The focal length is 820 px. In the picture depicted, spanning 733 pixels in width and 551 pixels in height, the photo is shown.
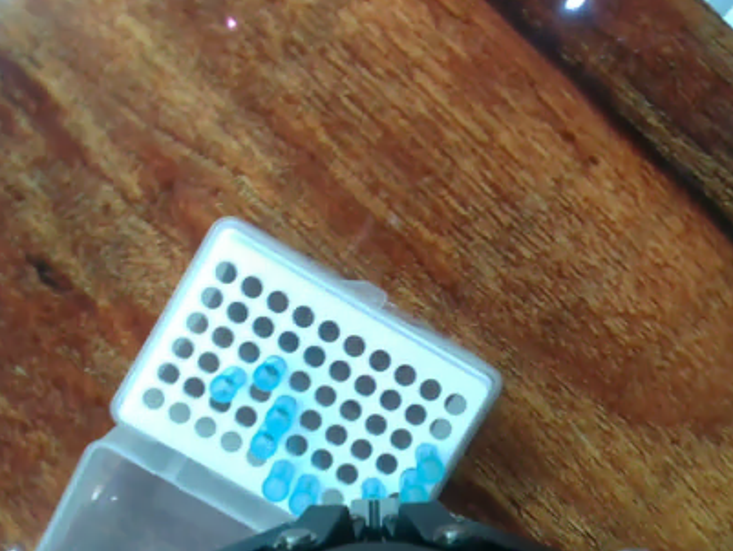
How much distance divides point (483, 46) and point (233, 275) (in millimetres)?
142

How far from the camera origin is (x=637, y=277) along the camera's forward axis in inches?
13.63

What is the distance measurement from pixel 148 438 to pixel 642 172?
8.78 inches

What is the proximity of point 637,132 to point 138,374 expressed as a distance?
22.1cm

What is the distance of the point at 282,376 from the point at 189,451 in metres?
0.044

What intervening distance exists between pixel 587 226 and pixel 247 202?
0.143m

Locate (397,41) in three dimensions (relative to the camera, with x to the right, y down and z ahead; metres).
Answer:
(0.013, -0.096, 0.341)

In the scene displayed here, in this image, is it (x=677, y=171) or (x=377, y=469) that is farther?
(x=677, y=171)

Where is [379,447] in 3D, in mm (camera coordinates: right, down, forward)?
(5, 61, 294)

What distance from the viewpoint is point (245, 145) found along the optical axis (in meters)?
0.344

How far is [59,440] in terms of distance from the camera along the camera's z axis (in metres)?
0.354

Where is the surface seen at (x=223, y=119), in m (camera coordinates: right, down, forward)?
(-0.059, -0.064, 0.343)

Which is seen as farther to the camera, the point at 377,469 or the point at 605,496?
the point at 605,496

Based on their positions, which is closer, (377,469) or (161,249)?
(377,469)

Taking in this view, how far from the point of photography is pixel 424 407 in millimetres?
294

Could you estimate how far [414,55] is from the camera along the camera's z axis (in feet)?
1.119

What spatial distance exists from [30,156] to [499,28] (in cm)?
20.0

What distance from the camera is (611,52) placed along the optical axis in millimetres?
340

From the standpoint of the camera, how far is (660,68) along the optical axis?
0.341 meters

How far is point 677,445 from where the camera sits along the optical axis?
1.149 ft

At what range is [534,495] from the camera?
1.157 ft
